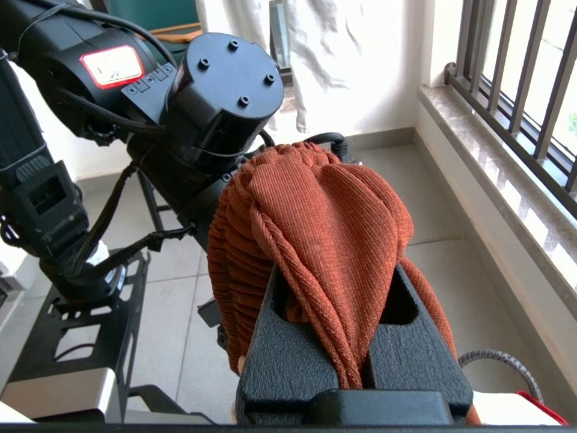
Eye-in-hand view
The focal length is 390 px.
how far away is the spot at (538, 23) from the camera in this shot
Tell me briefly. About 84 centimetres from the camera.
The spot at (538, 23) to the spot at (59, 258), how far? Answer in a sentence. I get 103 centimetres.
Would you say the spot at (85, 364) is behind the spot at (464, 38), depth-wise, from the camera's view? no
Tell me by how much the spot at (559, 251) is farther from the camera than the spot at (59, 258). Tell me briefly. Roughly 22 centimetres farther from the camera.
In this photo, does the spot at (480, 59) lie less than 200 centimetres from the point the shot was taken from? yes
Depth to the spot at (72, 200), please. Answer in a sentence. Its depth is about 50 centimetres.
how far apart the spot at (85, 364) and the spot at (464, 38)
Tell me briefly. Somewhere around 127 centimetres.
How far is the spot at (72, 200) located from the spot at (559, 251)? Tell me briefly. Roughly 85 centimetres in a straight line.
